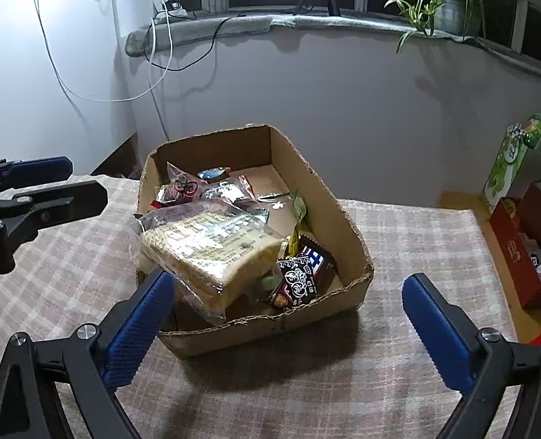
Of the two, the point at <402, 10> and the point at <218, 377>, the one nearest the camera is the point at <218, 377>.
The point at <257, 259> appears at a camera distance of 21.3 cm.
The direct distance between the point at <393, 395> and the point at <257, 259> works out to 15.2 cm.
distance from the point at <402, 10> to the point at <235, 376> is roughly 63.4 cm
